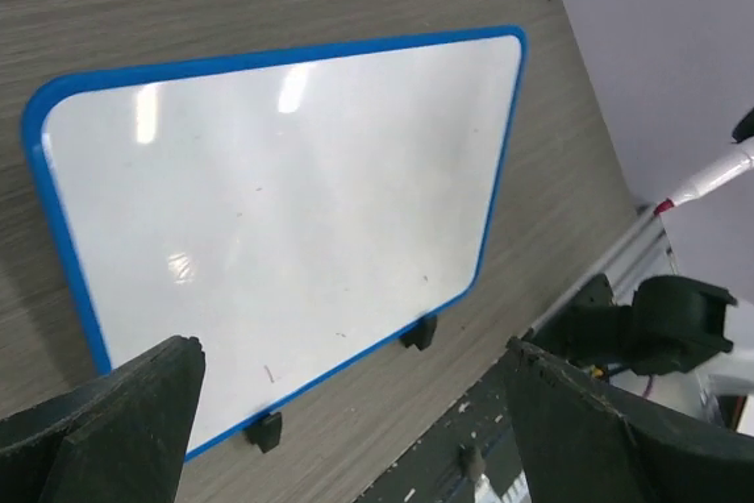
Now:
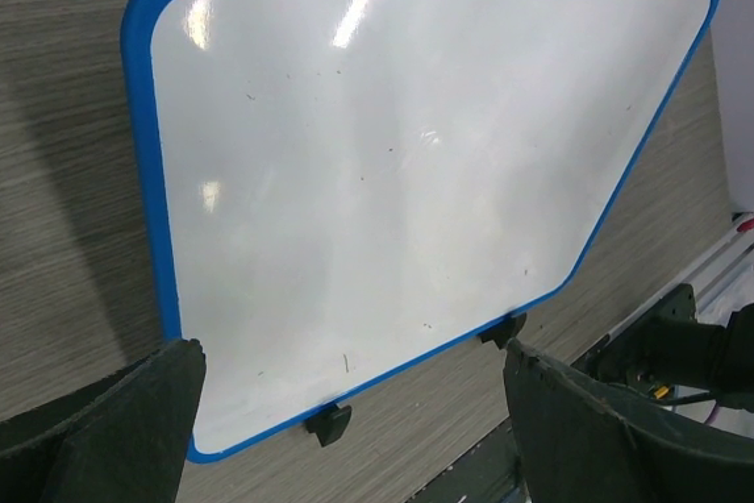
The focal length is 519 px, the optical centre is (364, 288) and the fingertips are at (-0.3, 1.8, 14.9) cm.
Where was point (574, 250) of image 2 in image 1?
[470, 256]
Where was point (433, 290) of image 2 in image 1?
[340, 304]
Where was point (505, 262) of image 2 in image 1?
[404, 273]
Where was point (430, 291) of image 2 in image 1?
[333, 305]
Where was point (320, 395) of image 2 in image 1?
[253, 405]
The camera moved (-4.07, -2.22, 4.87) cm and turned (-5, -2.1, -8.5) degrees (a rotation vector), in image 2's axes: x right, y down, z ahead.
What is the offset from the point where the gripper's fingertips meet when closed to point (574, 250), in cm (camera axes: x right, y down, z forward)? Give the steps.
Same point in image 1: (470, 256)
Lens distortion: small
With the camera's turn undone = (470, 256) rotated by (5, 2.1, 8.5) degrees = (498, 228)
Disparity in x = 498 - 574 = -76 px
Pixels from centre = 498 - 364 = 134 px
Depth = (focal length * move right - pixels from centre * move ahead) / disparity = (519 * (-4.07) - 134 * 4.87) / (-76) = (-2112.33 - 652.58) / (-76) = -2764.91 / (-76) = 36.4 cm
Right of the camera = (x - centre x) * depth / focal length = (574 - 364) * 36.4 / 519 = 14.7 cm
Down from the camera = (y - centre y) * depth / focal length = (250 - 288) * 36.4 / 519 = -2.7 cm
Offset = (right, down, depth) - fingertips = (14.7, -2.7, 36.4) - (-0.3, 1.8, 14.9) = (15.0, -4.5, 21.5) cm
If I closed now, would that point be between the fingertips? no
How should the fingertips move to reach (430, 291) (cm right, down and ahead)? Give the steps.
Same point in image 1: (333, 305)
Lens distortion: small
With the camera's turn undone = (333, 305) rotated by (5, 2.1, 8.5) degrees = (353, 256)
Disparity in x = 353 - 430 = -77 px
Pixels from centre = 353 - 364 = -11 px
Depth = (focal length * move right - pixels from centre * move ahead) / disparity = (519 * (-4.07) - (-11) * 4.87) / (-77) = (-2112.33 - (-53.57)) / (-77) = -2058.76 / (-77) = 26.7 cm
Right of the camera = (x - centre x) * depth / focal length = (430 - 364) * 26.7 / 519 = 3.4 cm
Down from the camera = (y - centre y) * depth / focal length = (291 - 288) * 26.7 / 519 = 0.2 cm
Offset = (right, down, depth) - fingertips = (3.4, 0.2, 26.7) - (-0.3, 1.8, 14.9) = (3.7, -1.6, 11.8) cm
If I closed now, would that point be between the fingertips? no
